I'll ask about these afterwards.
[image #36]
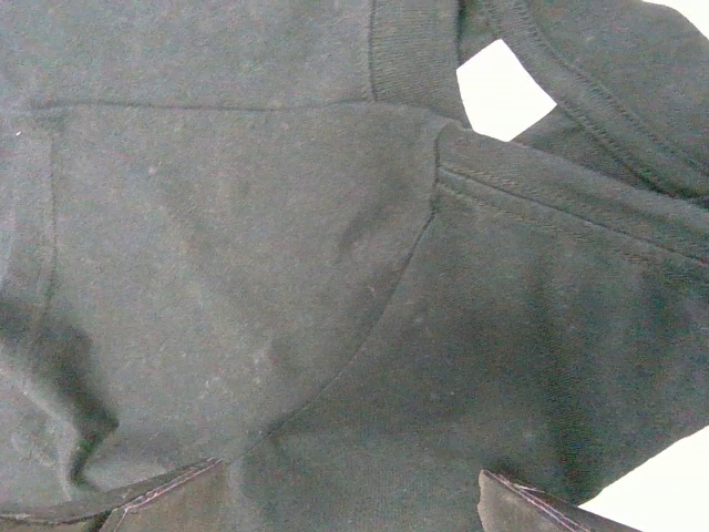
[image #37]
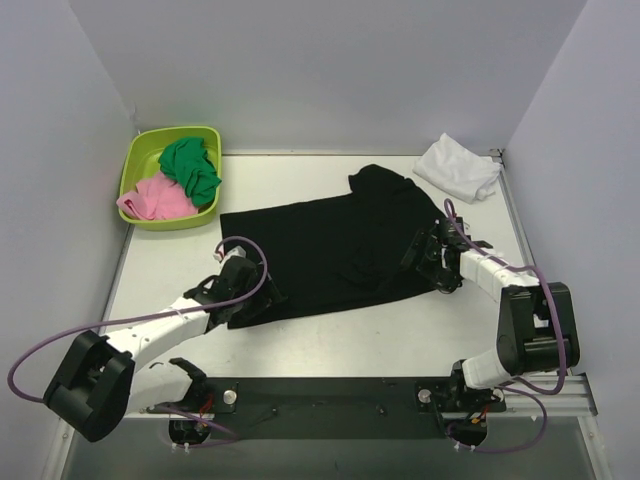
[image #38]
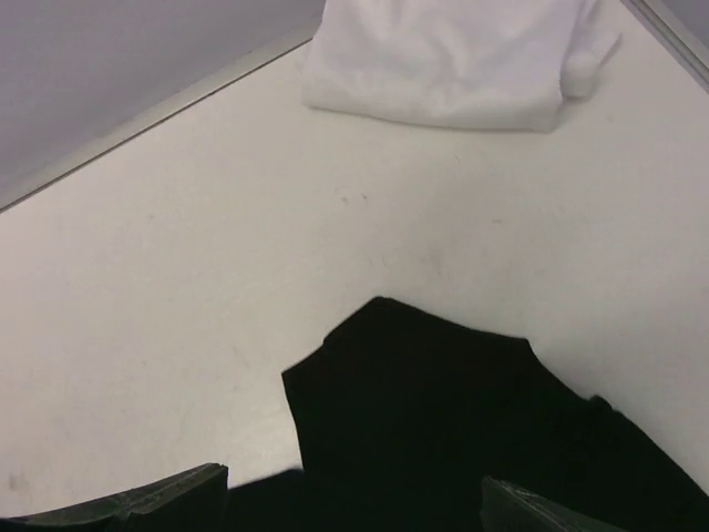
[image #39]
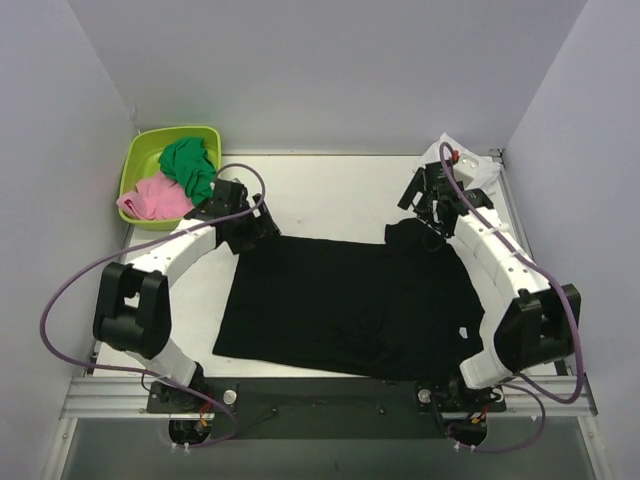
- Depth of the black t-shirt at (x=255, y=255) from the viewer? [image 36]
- 15.4 cm
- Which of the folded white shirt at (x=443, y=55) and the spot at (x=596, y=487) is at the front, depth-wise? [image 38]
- the spot at (x=596, y=487)
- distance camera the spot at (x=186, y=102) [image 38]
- 37.8 cm
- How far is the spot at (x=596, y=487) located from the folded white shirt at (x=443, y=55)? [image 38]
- 31.3 cm
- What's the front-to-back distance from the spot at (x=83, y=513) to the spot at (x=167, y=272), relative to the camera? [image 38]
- 27.6 cm
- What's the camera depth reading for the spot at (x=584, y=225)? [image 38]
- 29.8 cm
